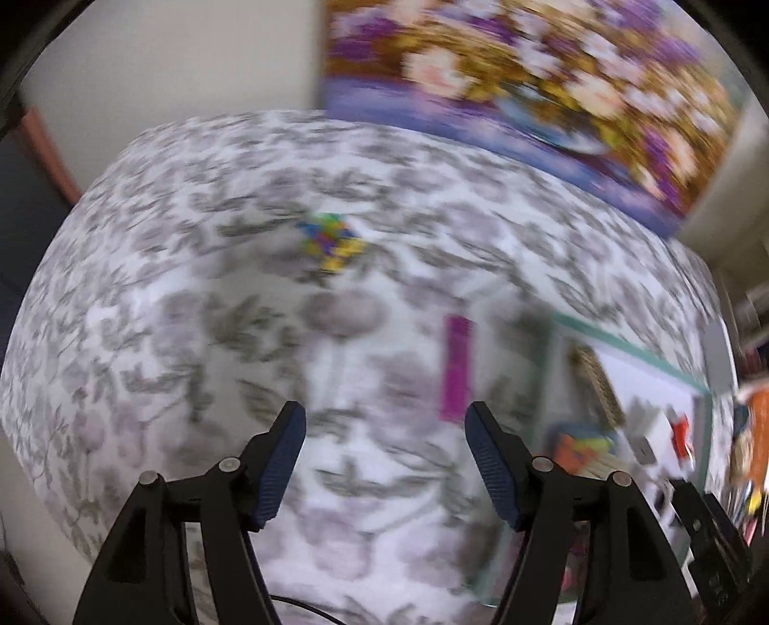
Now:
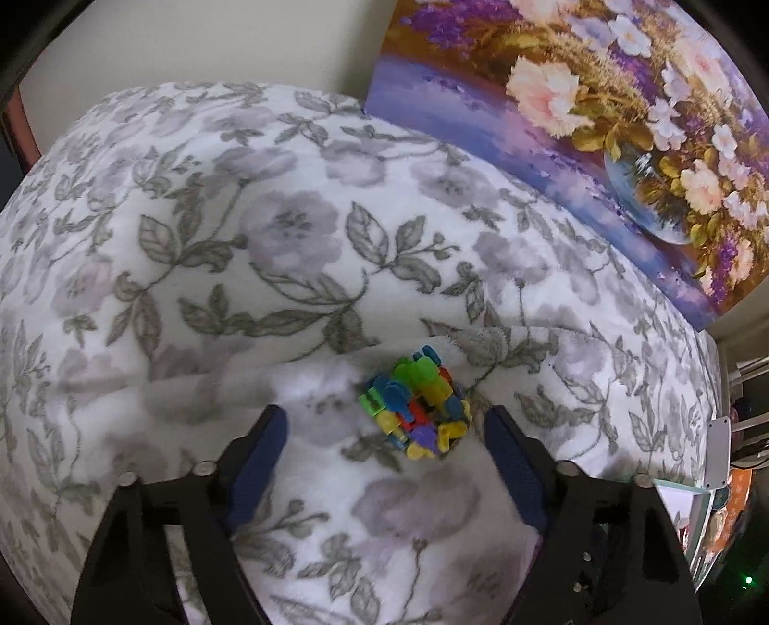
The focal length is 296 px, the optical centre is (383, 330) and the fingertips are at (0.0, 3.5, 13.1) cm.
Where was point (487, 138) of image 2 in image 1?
[409, 114]
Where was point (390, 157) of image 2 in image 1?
[337, 140]
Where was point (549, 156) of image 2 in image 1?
[456, 113]
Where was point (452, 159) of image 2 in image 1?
[384, 133]
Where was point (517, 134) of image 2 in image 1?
[427, 105]
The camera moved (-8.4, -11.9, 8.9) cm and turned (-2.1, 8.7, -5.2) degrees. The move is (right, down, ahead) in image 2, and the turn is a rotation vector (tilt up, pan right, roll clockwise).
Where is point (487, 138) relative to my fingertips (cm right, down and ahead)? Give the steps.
Same point in image 1: (409, 114)
Lens distortion: too large to triangulate
Depth by eye ≈ 21.7 cm
Right of the camera ≈ 9.6 cm
Down from the camera ≈ -17.6 cm
Offset = (right, down, depth) − fingertips = (9.6, -17.6, 21.7) − (0.0, 3.5, 13.1) = (9.6, -21.1, 8.6) cm
If I closed now, would that point be between the fingertips? no
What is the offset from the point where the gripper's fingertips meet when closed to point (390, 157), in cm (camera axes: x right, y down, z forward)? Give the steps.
Same point in image 1: (337, 140)
Lens distortion: too large to triangulate
Depth by eye ≈ 20.8 cm
Right of the camera ≈ 0.6 cm
Down from the camera ≈ -13.8 cm
Offset = (right, down, depth) − fingertips = (0.6, -13.8, 20.8) − (0.0, 3.5, 13.1) = (0.6, -17.3, 7.7) cm
If I closed now, would that point be between the fingertips? no
